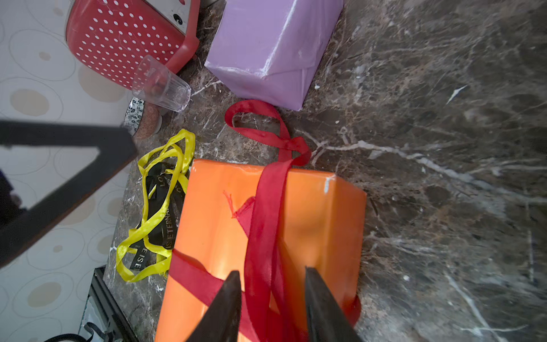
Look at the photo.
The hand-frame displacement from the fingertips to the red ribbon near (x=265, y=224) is 0.004 m left, 0.010 m up and 0.026 m forward.
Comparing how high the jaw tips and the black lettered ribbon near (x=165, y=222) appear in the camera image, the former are lower.
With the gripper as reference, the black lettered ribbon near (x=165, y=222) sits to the left.
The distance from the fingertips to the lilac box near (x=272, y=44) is 0.200 m.
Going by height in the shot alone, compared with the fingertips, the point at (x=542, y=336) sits lower.
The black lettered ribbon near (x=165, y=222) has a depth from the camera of 0.369 m.
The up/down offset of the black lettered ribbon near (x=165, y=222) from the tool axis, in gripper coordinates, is 0.162 m down.
